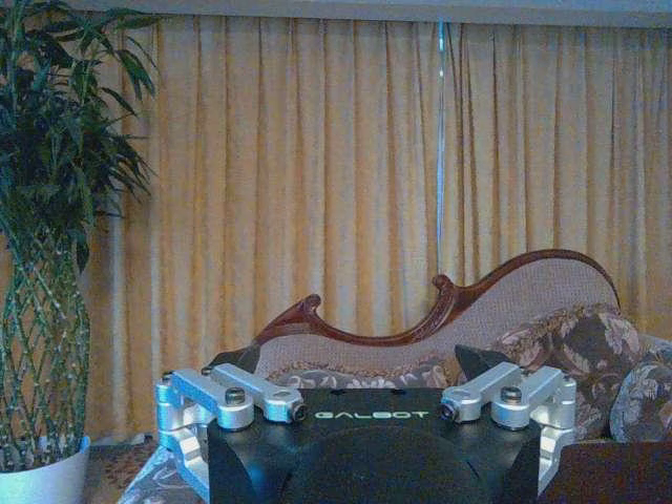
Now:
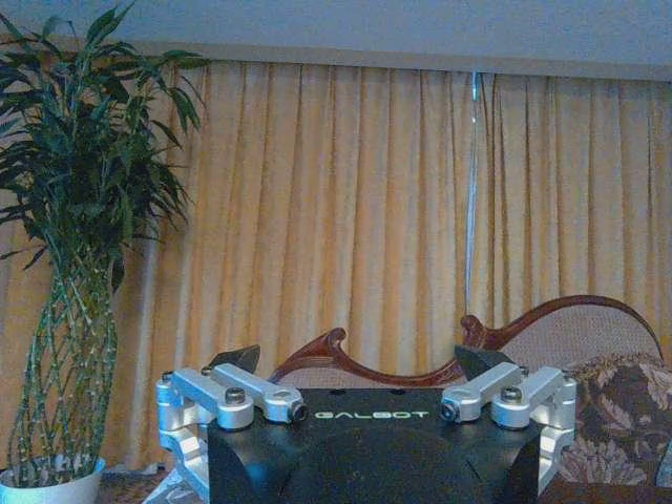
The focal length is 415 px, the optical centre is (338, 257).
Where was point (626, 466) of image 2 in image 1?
[584, 407]
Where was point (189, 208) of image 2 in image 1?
[151, 180]
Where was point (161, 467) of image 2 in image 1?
[148, 436]
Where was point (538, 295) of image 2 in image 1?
[506, 249]
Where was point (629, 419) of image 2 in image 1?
[588, 365]
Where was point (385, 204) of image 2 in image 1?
[355, 165]
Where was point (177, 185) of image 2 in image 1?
[137, 157]
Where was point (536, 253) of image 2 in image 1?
[504, 208]
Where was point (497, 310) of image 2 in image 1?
[467, 266]
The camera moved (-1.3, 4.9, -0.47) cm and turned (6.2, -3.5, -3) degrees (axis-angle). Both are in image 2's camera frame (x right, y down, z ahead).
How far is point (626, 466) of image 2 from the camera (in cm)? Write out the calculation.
Match in image 1: (584, 407)
Lens distortion: small
Corrected for the turn = (584, 407) rotated by (-6.2, 3.5, 3) degrees = (623, 482)
Parallax in y = 482 - 466 = 16 px
Pixels from centre = 482 - 257 = 225 px
Depth = (focal length · move down - pixels from centre · move ahead) / parallax = (415 · 4.9 - 225 · (-0.47)) / 16 = (2033.5 - (-105.75)) / 16 = 2139.25 / 16 = 133.7 cm
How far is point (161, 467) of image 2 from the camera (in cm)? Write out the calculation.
Match in image 1: (148, 436)
Lens distortion: small
Corrected for the turn = (148, 436) rotated by (-6.2, 3.5, 3) degrees = (158, 476)
Parallax in y = 476 - 467 = 9 px, too small to triangulate
Estimated depth ≈ 220.6 cm
